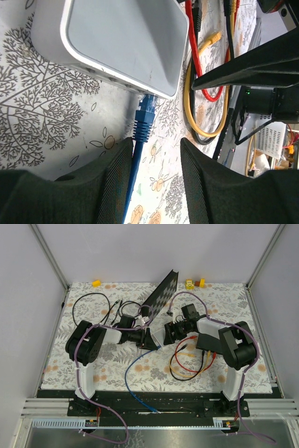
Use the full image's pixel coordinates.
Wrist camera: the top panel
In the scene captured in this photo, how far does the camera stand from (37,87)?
9.3 centimetres

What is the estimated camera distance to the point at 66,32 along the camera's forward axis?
0.079 metres

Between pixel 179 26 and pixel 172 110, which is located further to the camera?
pixel 172 110

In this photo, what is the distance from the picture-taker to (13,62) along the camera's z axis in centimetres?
8.4

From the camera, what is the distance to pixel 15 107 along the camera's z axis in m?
0.087

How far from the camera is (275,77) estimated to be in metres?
0.145

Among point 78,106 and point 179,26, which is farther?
point 179,26

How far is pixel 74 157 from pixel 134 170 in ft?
0.146

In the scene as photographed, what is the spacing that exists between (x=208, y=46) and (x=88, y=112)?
20.6cm

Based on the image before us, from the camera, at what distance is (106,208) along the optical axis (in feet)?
0.244

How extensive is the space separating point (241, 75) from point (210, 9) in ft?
0.559

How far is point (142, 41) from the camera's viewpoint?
0.117 m

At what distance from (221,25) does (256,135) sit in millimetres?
693

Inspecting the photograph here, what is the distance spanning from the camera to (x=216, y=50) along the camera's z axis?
29.7 centimetres

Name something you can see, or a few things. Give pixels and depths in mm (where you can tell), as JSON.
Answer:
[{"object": "blue plug", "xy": [145, 112], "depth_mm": 139}, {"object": "blue cable", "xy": [134, 163]}]

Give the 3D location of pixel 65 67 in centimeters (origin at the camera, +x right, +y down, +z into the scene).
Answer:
(-4.2, -2.2, 10.3)

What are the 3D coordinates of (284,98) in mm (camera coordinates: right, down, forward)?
(291, -29, 416)

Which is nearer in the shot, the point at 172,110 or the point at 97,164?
the point at 97,164
